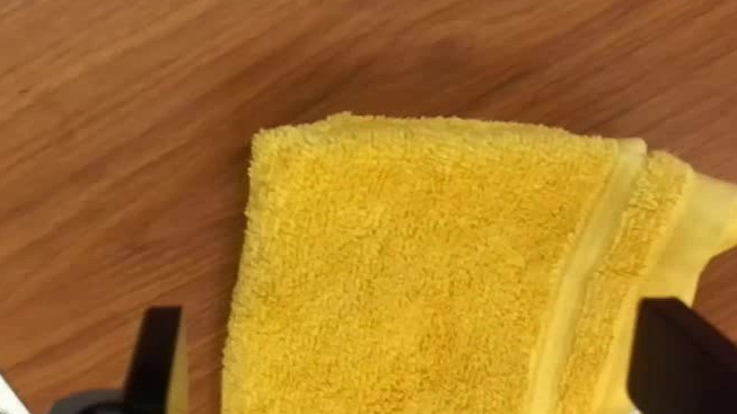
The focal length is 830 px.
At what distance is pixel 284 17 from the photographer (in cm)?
29.3

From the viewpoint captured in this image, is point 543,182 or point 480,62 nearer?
point 543,182

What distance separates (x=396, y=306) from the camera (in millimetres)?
283

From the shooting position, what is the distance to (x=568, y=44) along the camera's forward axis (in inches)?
12.35

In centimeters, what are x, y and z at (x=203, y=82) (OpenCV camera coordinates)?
(-6.0, -4.5, 29.5)

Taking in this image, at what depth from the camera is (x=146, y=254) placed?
0.312m

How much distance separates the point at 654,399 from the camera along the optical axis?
0.161m

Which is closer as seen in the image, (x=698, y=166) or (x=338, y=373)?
(x=338, y=373)

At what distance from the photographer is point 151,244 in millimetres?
311

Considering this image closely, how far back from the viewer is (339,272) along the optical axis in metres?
0.278

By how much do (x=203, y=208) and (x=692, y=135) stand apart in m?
0.188

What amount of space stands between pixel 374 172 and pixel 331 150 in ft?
0.050

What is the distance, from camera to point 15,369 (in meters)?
0.317

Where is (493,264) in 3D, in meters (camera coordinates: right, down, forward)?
(0.041, 0.019, 0.278)

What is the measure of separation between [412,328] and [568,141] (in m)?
0.080

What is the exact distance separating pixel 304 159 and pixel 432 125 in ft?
0.146

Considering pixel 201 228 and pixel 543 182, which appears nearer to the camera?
pixel 543 182

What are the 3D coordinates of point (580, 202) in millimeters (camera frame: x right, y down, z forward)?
(66, -1, 270)

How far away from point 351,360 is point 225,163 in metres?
0.086

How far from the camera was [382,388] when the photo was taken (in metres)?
0.294

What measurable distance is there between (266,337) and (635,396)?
0.148 metres
